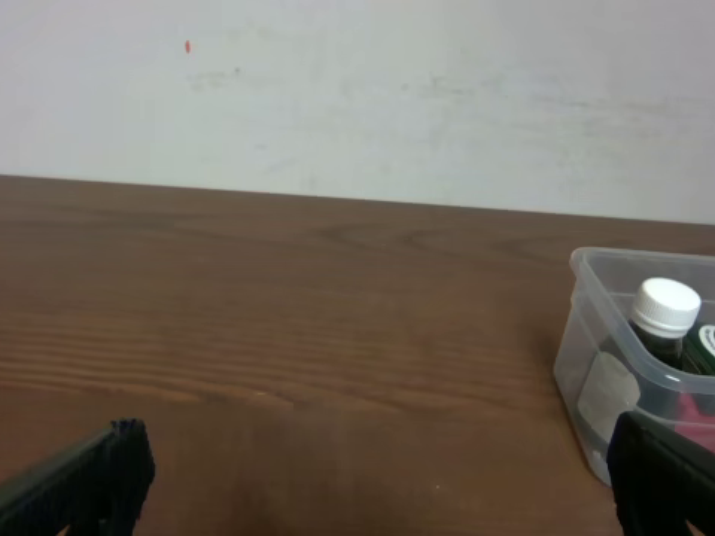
Given point (526, 116) and point (426, 457), return the one closer to the camera. -> Checking point (526, 116) against point (426, 457), the one with less depth is point (426, 457).
Of point (395, 261) and point (435, 404), which one is farther from the camera? -> Between point (435, 404) and point (395, 261), the more distant from the lens is point (395, 261).
Please identify which of point (26, 359) and point (200, 104) is nearest the camera. -> Between point (26, 359) and point (200, 104), the one that comes first in depth is point (26, 359).
the depth at point (565, 374), in centimetres? -> Point (565, 374) is at a depth of 34 cm.
How far is point (395, 261) located from point (26, 359), in centimetres? -> distance from point (395, 261) to point (26, 359) is roughly 32 cm
